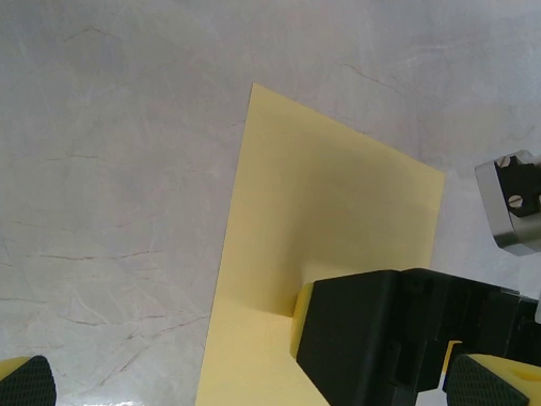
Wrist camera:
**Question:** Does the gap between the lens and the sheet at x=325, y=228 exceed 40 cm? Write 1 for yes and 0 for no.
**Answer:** 0

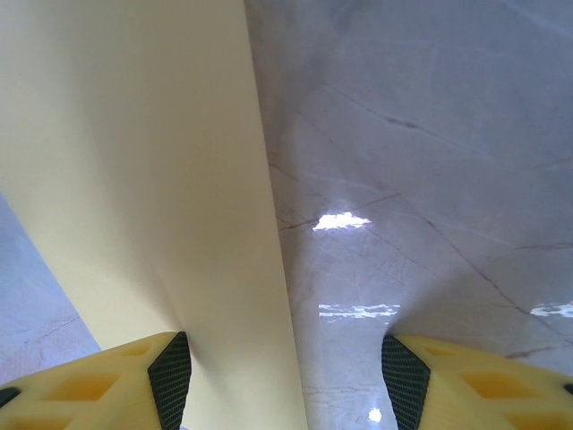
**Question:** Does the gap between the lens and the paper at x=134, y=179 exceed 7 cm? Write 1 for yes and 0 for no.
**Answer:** 1

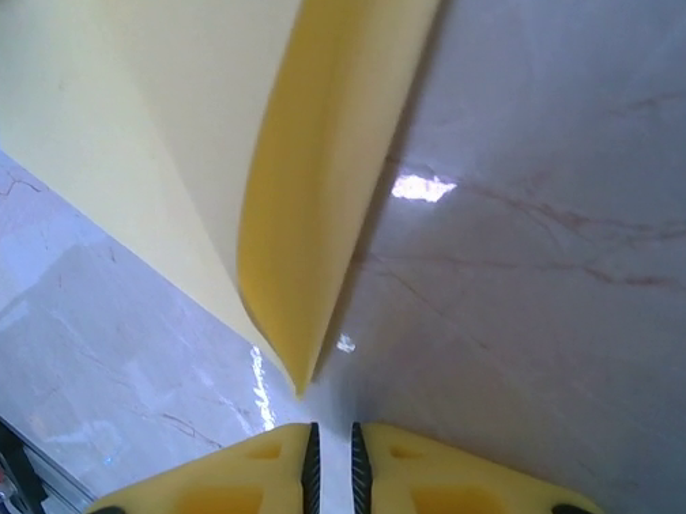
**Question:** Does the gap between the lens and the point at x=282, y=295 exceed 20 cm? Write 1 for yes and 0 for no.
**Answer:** 0

